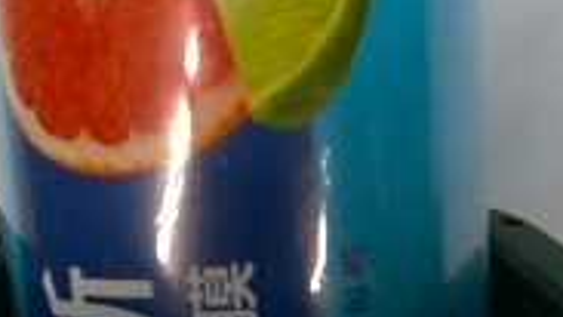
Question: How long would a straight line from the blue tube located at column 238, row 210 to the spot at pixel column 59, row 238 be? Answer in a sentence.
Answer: A string stretched from the blue tube located at column 238, row 210 to the spot at pixel column 59, row 238 would measure 15 mm.

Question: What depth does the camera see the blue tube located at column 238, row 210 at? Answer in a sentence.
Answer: From the viewpoint of this photo, the blue tube located at column 238, row 210 is 50 mm away.

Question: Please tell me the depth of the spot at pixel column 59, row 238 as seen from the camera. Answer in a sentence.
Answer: From where the picture was taken, the spot at pixel column 59, row 238 is about 53 mm away.

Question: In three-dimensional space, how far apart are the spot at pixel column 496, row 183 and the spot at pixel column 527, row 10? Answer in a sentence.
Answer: The straight-line distance between the spot at pixel column 496, row 183 and the spot at pixel column 527, row 10 is 27 mm.

